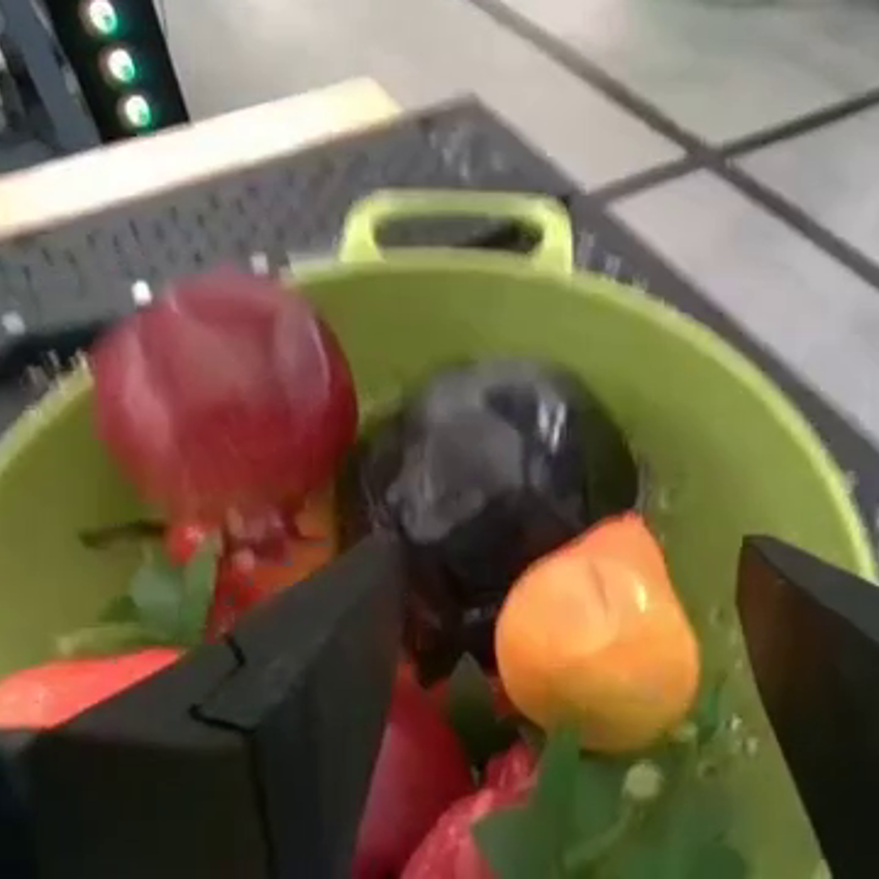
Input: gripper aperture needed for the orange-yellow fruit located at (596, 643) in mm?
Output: About 29 millimeters
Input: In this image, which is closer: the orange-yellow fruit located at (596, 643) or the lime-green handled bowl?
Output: The orange-yellow fruit
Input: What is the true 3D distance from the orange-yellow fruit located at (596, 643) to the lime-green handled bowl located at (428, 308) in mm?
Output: About 93 millimeters
